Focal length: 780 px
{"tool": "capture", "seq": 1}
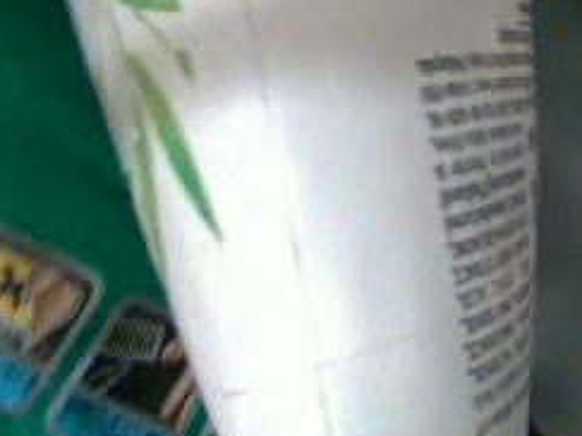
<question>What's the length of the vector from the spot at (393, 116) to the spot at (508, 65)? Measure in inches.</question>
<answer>Approx. 0.5 inches.</answer>
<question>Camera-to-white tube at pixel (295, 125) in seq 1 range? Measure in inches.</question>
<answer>Approx. 2.3 inches.</answer>
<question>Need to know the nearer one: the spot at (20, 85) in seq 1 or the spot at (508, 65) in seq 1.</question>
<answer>The spot at (508, 65) in seq 1.</answer>
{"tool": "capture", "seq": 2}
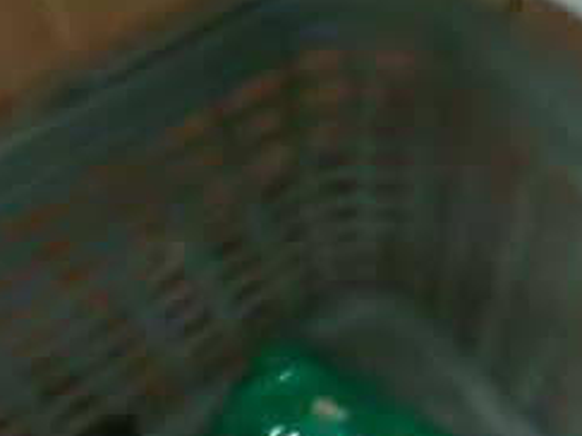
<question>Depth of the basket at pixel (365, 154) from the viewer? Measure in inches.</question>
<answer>Approx. 17.2 inches.</answer>
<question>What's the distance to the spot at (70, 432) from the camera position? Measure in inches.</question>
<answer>Approx. 17.8 inches.</answer>
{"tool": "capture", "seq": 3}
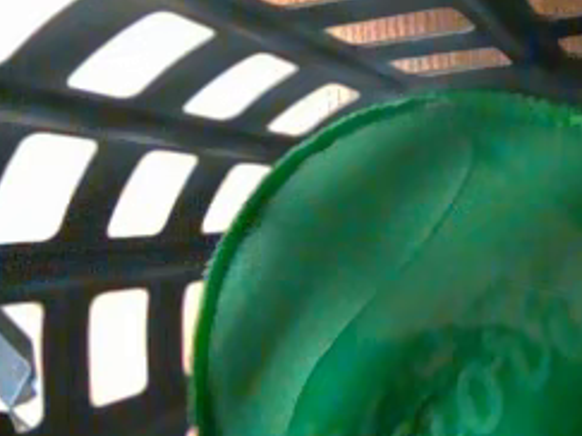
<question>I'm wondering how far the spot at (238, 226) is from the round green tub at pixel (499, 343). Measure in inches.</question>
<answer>Approx. 1.3 inches.</answer>
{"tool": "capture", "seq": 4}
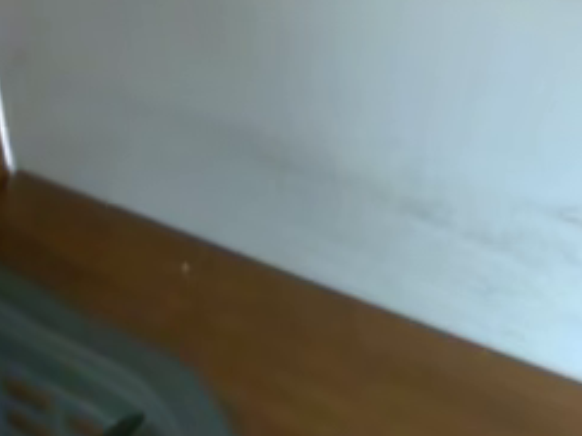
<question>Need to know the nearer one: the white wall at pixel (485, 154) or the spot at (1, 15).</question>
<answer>The white wall at pixel (485, 154).</answer>
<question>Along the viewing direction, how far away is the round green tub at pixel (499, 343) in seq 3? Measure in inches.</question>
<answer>Approx. 3.0 inches.</answer>
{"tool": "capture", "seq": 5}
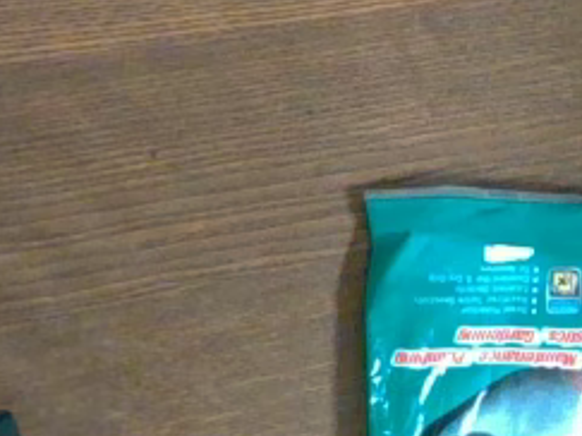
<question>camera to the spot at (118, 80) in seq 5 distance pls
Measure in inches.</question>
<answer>Approx. 13.3 inches.</answer>
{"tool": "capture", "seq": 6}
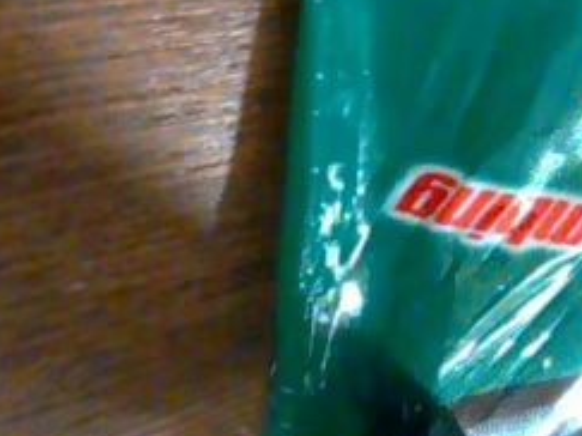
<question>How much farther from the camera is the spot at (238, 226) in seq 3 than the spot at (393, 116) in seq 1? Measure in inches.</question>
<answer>1.3 inches.</answer>
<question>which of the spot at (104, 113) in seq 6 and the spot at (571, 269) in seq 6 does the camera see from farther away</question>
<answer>The spot at (571, 269) in seq 6.</answer>
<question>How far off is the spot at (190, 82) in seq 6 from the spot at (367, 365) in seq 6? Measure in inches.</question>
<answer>Approx. 1.5 inches.</answer>
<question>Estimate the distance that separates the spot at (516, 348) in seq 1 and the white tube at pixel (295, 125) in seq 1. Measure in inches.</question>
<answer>Approx. 1.2 inches.</answer>
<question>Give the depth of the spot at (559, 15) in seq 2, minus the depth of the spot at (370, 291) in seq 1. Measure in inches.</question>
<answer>25.6 inches.</answer>
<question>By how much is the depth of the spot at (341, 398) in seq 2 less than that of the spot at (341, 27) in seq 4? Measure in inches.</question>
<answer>4.1 inches.</answer>
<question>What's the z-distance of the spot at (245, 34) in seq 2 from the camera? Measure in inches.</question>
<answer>Approx. 14.1 inches.</answer>
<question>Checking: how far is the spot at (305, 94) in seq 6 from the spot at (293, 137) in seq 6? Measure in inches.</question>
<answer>Approx. 0.2 inches.</answer>
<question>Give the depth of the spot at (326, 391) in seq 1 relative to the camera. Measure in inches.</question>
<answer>Approx. 2.5 inches.</answer>
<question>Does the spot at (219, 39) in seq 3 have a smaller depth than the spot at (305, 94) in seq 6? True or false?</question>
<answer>False.</answer>
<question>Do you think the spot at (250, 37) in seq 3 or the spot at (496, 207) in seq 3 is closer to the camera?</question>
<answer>The spot at (496, 207) in seq 3.</answer>
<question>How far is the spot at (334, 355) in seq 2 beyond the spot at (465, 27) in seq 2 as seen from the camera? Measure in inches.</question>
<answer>Approx. 6.9 inches.</answer>
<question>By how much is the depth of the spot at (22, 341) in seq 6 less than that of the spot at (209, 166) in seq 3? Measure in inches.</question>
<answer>3.0 inches.</answer>
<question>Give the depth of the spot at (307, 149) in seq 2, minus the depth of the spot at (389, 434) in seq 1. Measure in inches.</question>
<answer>14.4 inches.</answer>
